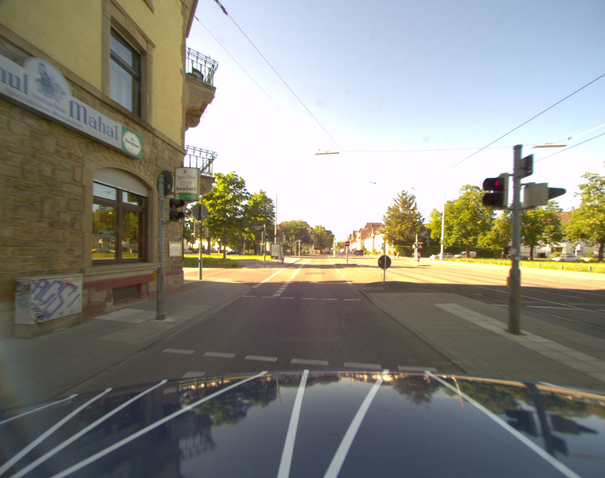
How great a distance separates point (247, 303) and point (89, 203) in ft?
15.4

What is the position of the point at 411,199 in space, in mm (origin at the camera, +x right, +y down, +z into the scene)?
(27750, -9727, 60098)

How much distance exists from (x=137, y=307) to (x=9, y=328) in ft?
8.55

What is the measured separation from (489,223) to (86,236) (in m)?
48.3

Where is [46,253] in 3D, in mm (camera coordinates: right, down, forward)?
(-4861, 290, 4578)

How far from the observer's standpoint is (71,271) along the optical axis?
16.3ft

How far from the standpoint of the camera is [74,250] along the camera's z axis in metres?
5.05

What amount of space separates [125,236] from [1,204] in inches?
118

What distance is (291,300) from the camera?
8.07 metres

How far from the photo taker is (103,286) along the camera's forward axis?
5622 mm

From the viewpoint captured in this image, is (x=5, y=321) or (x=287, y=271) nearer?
(x=5, y=321)

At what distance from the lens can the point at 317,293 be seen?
9092 mm

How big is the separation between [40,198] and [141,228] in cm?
264

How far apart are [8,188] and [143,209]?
307 cm

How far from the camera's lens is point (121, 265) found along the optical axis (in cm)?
643

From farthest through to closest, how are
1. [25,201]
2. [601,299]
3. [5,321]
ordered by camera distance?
[601,299]
[25,201]
[5,321]

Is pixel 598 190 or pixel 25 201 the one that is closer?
pixel 25 201

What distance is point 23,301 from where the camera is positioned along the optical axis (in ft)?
12.8

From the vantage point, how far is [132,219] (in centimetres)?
710

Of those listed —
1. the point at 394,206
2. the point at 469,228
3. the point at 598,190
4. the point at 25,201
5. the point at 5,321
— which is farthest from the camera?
the point at 394,206

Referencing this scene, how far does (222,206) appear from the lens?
22.1m

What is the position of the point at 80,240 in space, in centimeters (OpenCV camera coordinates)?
(-478, 4, 519)

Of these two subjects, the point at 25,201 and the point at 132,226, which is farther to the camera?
the point at 132,226
